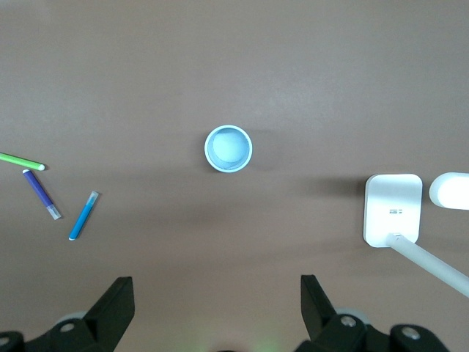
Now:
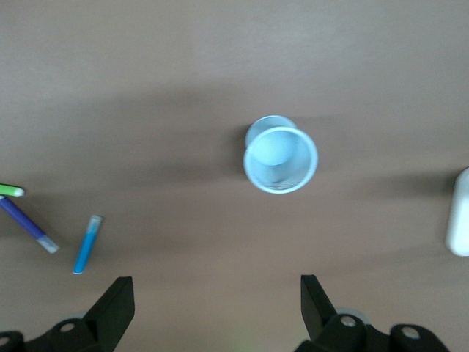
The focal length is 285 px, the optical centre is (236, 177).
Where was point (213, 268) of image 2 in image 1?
[180, 244]
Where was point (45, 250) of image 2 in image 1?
[50, 216]
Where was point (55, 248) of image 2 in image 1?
[58, 216]
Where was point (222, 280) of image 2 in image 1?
[186, 256]
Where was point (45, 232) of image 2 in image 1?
[53, 202]
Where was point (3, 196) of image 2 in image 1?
[28, 170]
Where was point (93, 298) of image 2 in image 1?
[79, 265]
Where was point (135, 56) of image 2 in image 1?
[142, 79]
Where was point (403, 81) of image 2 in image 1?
[321, 110]
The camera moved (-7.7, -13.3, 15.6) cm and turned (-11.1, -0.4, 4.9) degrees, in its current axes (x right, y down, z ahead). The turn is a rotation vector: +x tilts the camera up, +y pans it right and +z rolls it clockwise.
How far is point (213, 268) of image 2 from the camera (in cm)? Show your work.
Match in image 1: (180, 244)
Lens distortion: small
With the camera's turn undone = (180, 244) rotated by (11.1, 0.4, -4.9) degrees = (187, 192)
Disparity in y = 192 - 268 = -76 px
Pixels from centre = 192 - 177 = 15 px
Depth = (focal length * move down - pixels from centre * move ahead) / disparity = (285 * (-13.3) - 15 * 15.6) / (-76) = (-3790.5 - 234) / (-76) = -4024.5 / (-76) = 53.0 cm
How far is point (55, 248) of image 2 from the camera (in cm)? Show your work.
Match in image 1: (58, 216)
Lens distortion: small
With the camera's turn undone = (58, 216) rotated by (11.1, 0.4, -4.9) degrees = (65, 175)
Disparity in y = 175 - 248 = -73 px
Pixels from centre = 175 - 177 = -2 px
Depth = (focal length * move down - pixels from centre * move ahead) / disparity = (285 * (-13.3) - (-2) * 15.6) / (-73) = (-3790.5 - (-31.2)) / (-73) = -3759.3 / (-73) = 51.5 cm
